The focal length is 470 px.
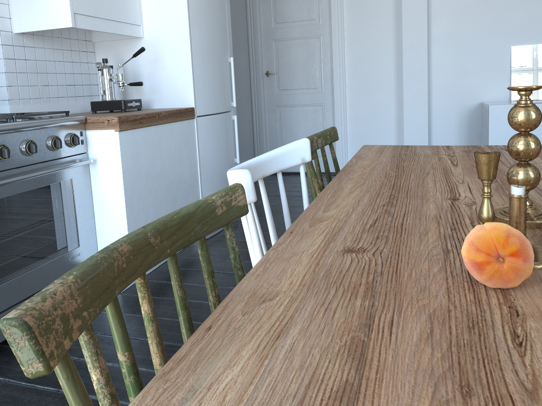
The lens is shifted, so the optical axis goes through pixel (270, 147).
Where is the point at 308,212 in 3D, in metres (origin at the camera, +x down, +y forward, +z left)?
(0.13, 0.96, -0.08)

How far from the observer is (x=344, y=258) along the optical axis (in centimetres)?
70

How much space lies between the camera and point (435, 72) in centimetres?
456

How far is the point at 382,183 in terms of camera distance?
121 centimetres

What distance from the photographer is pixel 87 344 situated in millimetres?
435

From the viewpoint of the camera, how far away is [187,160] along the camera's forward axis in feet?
9.33

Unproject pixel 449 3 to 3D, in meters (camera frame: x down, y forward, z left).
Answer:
(-1.37, 4.44, -1.70)

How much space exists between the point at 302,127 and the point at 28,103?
10.0 ft

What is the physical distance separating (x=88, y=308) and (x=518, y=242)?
489mm

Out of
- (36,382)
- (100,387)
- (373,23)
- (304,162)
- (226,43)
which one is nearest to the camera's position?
(100,387)

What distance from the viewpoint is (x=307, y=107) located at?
508 centimetres

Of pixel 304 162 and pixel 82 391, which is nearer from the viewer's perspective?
pixel 82 391

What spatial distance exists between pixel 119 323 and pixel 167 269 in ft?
7.18

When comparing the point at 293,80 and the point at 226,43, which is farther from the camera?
the point at 293,80

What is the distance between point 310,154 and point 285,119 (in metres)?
3.97

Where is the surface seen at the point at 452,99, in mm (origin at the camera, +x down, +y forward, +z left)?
(-473, 4553, -1776)

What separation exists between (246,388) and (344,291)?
8.7 inches

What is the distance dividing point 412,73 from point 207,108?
229cm

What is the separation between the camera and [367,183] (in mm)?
1214

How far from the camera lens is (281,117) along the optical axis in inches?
204

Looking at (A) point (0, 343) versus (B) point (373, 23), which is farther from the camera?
(B) point (373, 23)

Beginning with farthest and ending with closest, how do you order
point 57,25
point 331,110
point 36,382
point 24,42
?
1. point 331,110
2. point 24,42
3. point 57,25
4. point 36,382

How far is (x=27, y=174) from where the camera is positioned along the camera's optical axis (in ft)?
6.28
